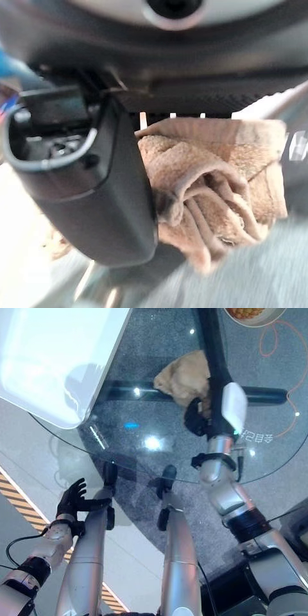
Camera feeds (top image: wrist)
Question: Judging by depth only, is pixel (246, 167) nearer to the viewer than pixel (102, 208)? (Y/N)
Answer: N

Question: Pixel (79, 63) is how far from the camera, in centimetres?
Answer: Close to 5.1 cm.

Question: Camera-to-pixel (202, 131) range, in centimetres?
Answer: It's roughly 9.8 cm from the lens.

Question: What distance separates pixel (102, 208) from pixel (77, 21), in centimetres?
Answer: Roughly 4.9 cm.

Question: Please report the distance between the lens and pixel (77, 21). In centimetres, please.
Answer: I'd estimate 4.3 cm.

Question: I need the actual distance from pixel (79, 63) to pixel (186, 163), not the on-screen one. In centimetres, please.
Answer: Approximately 5.5 cm.

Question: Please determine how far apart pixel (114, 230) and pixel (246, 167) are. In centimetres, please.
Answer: Estimated: 7.2 cm.

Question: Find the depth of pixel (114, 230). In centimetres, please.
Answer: Its depth is about 7.0 cm.

